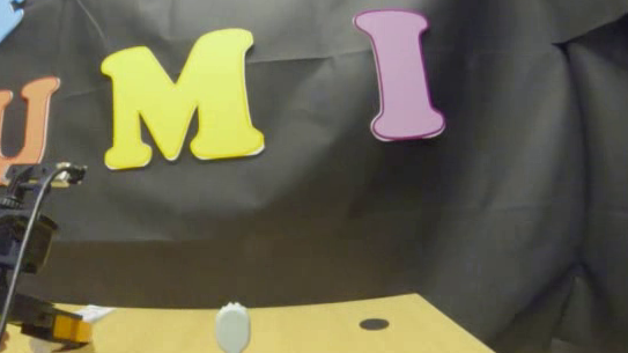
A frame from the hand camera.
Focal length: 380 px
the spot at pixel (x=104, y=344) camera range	46.4 cm
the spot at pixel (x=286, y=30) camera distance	72.5 cm
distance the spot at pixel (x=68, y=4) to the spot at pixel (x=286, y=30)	63.1 cm
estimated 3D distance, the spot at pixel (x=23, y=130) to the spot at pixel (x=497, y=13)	117.1 cm
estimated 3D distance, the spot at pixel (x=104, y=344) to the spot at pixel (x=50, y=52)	82.4 cm
